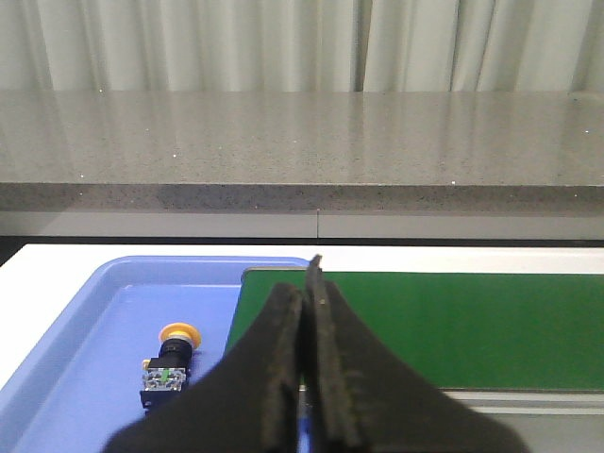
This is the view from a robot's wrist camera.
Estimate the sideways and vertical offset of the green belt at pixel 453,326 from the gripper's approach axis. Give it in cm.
right by 12.8 cm / down by 15.5 cm
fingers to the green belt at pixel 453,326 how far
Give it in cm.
30.5 cm
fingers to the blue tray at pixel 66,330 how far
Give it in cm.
41.8 cm
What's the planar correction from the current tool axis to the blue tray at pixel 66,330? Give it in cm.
left by 22.5 cm / down by 20.0 cm
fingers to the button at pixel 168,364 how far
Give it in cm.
32.1 cm
